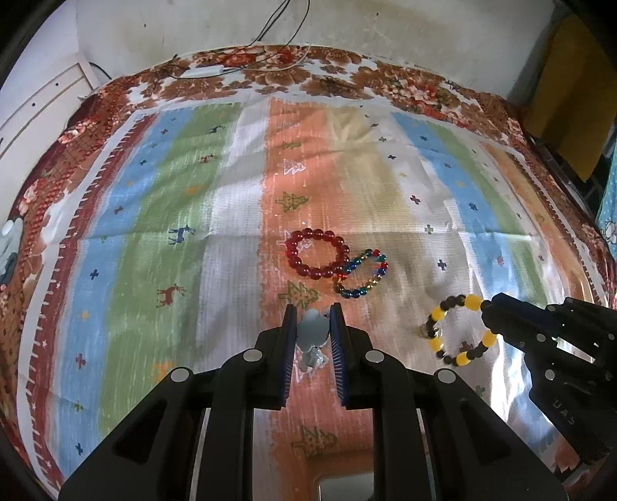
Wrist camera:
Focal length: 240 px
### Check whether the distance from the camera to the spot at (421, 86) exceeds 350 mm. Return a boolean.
True

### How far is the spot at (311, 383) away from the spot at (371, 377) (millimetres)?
Approximately 150 mm.

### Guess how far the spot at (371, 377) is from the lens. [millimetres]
It's 71 mm away.

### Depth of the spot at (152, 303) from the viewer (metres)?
0.210 m, roughly.

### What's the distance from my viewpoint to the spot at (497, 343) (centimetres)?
It's about 22.3 cm away.

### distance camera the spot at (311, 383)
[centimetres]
I'd say 19.7 cm.

